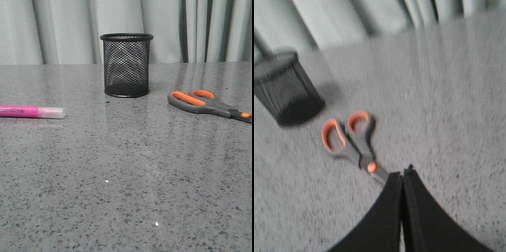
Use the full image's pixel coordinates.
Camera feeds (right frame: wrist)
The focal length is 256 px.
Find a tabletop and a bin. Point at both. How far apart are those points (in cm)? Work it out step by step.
Tabletop: pixel (485, 115), depth ≈ 31.4 cm
Bin: pixel (282, 88), depth ≈ 37.7 cm
Difference across the image ≈ 28.0 cm
Depth difference = 37.7 − 31.4 = 6.3 cm
Distance = √(difference across the image² + depth difference²) = √(28.0² + 6.3²) = 28.7 cm
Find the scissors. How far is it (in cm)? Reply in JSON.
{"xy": [352, 140], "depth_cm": 33.6}
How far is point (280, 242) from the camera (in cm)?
25.9
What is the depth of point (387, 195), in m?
0.09
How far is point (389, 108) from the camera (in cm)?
37.6
